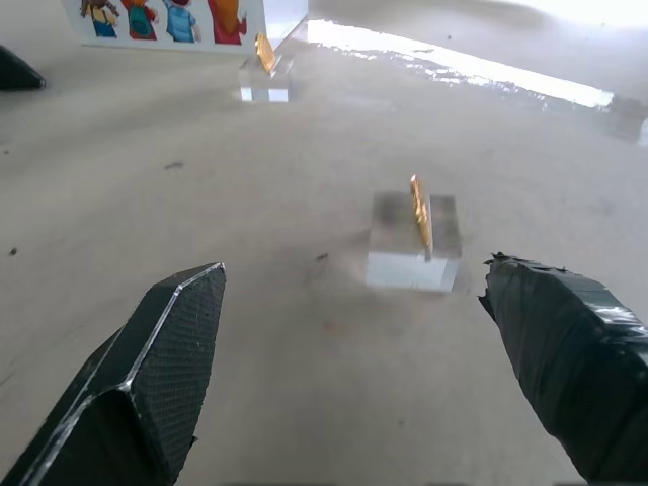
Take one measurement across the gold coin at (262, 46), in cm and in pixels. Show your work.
Actual size ≈ 2.1 cm
Edge pixels: (258, 35), (272, 69)
Size in the image = sqrt((272 - 258)^2 + (69 - 35)^2) = 37 px
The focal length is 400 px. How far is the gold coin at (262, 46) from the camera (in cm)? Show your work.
Depth = focal length * actual size / size in the image = 400 * 2.1 / 37 = 22.7 cm
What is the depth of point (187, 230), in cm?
16.5
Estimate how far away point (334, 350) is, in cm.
12.5
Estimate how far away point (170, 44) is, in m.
0.33
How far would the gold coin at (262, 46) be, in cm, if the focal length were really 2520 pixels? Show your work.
Depth = focal length * actual size / size in the image = 2520 * 2.1 / 37 = 143.0 cm
